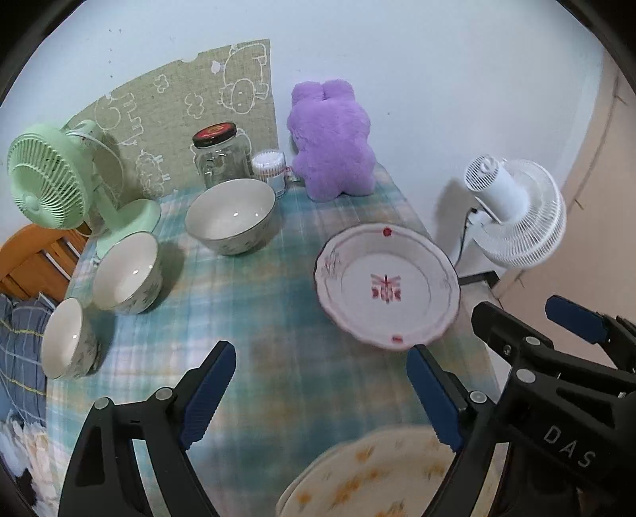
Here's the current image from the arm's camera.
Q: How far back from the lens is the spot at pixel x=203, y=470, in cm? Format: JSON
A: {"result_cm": 17.3}
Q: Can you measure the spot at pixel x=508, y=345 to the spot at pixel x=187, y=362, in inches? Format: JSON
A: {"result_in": 11.7}
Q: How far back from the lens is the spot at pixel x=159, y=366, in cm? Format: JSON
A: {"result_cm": 23.9}
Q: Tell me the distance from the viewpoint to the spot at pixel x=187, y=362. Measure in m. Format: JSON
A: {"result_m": 0.245}
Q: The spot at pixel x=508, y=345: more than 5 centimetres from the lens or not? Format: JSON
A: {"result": true}
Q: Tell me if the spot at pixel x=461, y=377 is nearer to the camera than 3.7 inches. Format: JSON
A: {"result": false}
